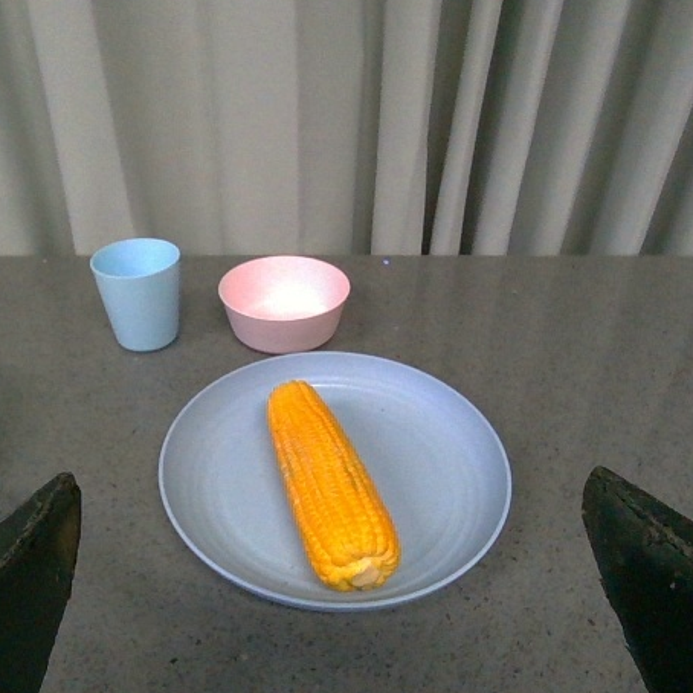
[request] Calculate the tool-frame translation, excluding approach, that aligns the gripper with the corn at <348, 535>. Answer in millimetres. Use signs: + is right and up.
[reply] [29, -182]
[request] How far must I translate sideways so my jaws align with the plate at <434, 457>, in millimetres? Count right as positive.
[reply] 100
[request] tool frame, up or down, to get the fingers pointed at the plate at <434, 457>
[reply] down
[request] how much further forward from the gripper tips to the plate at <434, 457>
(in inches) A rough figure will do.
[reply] 10
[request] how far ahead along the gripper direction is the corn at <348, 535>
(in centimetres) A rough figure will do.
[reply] 16
